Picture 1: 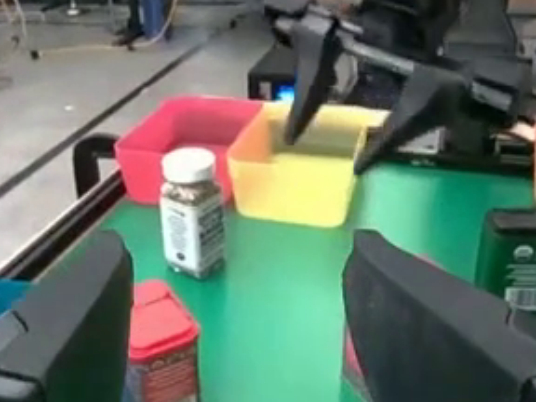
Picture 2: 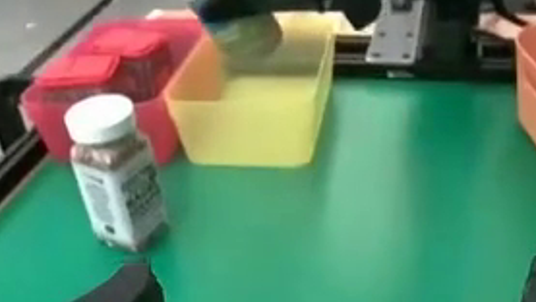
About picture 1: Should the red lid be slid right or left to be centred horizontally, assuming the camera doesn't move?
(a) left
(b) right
(b)
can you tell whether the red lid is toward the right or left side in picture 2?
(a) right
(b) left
(b)
